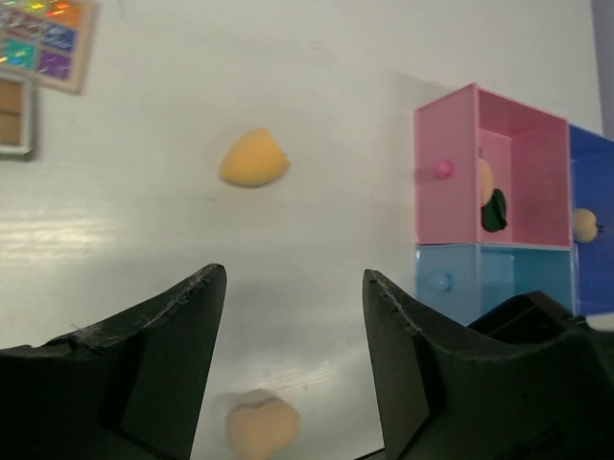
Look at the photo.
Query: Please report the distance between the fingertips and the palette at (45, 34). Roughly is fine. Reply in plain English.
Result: 24 centimetres.
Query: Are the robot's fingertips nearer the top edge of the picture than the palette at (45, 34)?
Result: No.
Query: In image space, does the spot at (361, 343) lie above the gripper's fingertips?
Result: No.
